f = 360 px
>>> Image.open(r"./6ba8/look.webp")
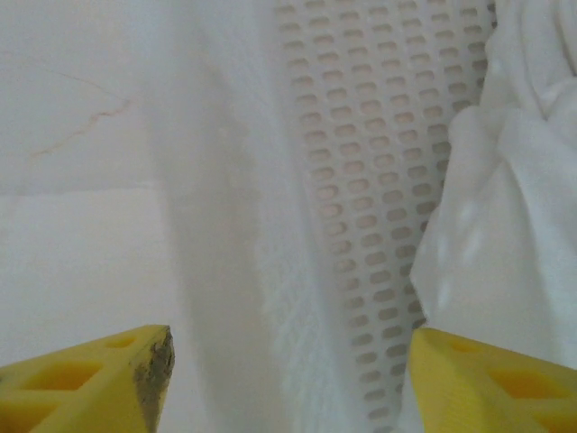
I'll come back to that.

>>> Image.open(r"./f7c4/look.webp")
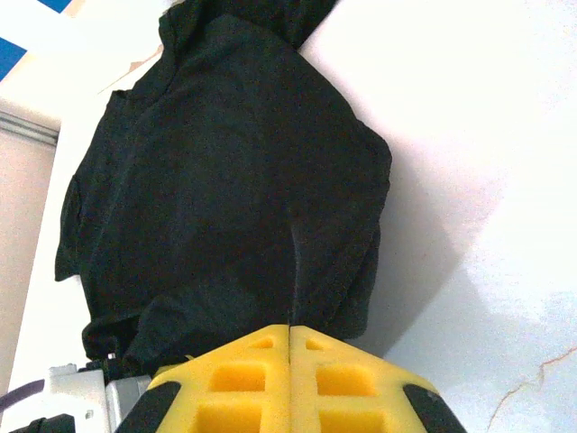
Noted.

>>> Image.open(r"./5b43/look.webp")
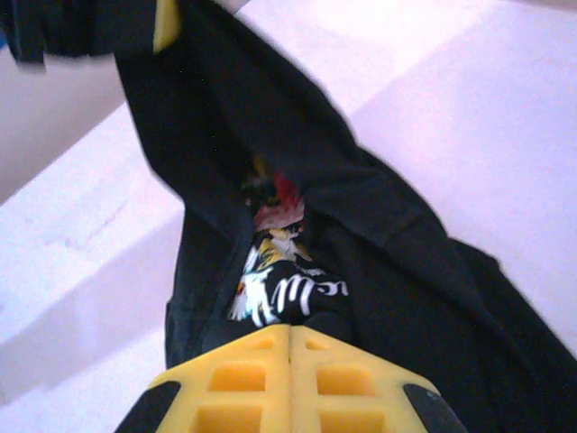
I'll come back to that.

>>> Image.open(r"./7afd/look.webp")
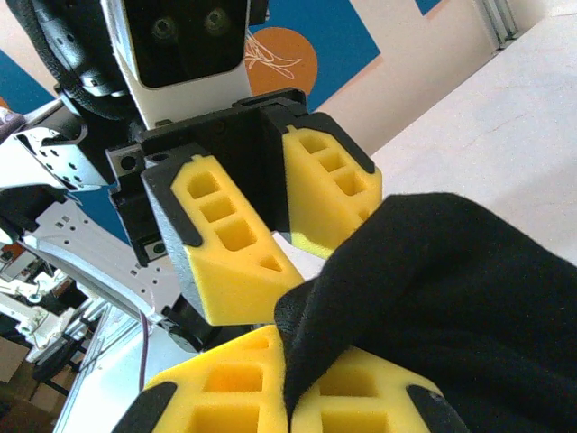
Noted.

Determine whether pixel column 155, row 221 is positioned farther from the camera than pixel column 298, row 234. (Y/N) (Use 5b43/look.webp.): Y
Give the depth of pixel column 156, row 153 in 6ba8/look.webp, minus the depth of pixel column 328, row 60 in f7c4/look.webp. -168 millimetres
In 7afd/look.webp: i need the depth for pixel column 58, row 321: 1255 millimetres
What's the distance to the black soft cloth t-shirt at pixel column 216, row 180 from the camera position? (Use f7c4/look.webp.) 398 millimetres
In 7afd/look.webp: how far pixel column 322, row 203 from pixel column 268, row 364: 73 millimetres
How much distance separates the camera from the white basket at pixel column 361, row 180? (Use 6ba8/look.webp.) 183 millimetres
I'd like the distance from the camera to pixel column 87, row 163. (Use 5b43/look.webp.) 507 millimetres
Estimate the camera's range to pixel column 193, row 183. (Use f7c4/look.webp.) 425 millimetres
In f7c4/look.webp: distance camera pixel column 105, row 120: 594 millimetres
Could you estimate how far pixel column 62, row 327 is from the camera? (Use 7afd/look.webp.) 1239 millimetres
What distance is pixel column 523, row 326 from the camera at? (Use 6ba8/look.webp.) 119 millimetres
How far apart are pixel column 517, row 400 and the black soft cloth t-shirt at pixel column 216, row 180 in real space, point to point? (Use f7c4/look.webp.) 323 millimetres
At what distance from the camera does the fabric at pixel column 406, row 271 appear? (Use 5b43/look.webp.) 213 millimetres
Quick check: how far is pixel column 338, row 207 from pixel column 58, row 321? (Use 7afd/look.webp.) 1457 millimetres
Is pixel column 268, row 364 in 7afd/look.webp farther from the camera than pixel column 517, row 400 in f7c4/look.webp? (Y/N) N
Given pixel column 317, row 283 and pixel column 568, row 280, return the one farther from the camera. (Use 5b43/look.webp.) pixel column 568, row 280
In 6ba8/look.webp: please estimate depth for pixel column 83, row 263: 175 millimetres
